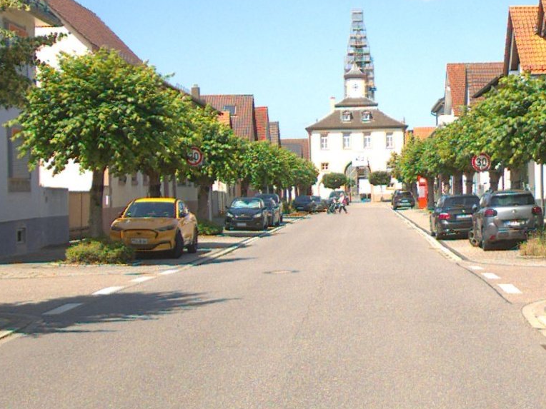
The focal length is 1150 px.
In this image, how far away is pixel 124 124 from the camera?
27992 millimetres

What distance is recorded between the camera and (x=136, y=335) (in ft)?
44.9

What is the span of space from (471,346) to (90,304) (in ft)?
25.3

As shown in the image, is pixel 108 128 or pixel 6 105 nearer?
pixel 6 105

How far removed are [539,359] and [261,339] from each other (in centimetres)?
311

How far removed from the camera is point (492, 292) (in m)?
18.0

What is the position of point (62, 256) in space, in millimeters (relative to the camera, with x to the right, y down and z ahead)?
(-5843, 1396, 33216)

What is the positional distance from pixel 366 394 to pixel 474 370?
1554 mm

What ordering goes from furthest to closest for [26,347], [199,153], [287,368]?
[199,153] → [26,347] → [287,368]

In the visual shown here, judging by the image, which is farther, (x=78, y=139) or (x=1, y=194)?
(x=1, y=194)

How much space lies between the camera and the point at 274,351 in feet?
37.8

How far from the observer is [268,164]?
6606cm

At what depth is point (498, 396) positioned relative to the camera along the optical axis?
8.91m

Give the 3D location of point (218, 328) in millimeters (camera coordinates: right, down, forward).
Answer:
(-636, 1403, 13877)

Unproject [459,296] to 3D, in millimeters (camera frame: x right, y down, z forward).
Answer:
(2811, 1320, 17185)

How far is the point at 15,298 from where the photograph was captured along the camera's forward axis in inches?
770

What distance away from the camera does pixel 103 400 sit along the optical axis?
30.1ft

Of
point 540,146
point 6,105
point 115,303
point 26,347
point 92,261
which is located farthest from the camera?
point 92,261

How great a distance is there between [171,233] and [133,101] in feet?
17.1

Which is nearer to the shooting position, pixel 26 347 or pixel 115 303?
pixel 26 347

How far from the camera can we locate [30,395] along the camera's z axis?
9.66m

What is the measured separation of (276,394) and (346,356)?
231 cm

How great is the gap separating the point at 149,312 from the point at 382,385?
7325 millimetres
